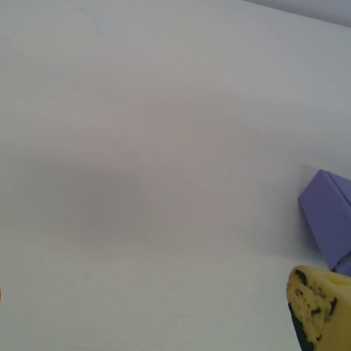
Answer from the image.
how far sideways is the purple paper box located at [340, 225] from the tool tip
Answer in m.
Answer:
Right 0.162 meters
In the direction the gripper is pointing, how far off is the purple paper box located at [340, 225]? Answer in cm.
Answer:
Around 12.6 centimeters
